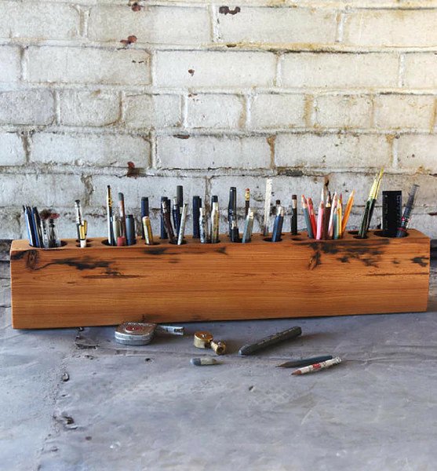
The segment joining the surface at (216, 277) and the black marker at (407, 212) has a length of 0.31 m.
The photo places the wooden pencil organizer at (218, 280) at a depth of 1.40 m.
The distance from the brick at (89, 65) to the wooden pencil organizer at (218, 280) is 0.46 m.
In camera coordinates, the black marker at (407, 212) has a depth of 1.46 m.
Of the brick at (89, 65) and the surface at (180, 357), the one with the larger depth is the brick at (89, 65).
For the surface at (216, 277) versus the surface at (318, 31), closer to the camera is the surface at (216, 277).
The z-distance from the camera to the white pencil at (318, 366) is 1.27 m.
